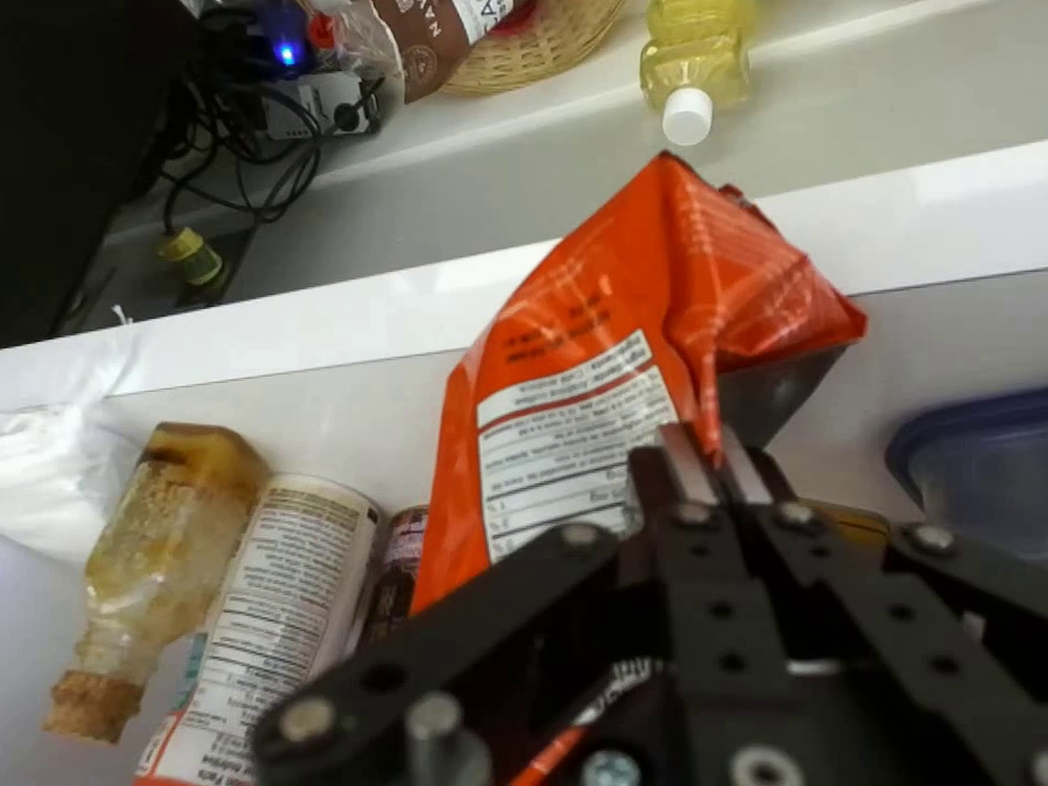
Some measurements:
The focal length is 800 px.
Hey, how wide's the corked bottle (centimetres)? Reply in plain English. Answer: Maybe 4.9 cm.
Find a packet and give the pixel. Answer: (x=522, y=360)
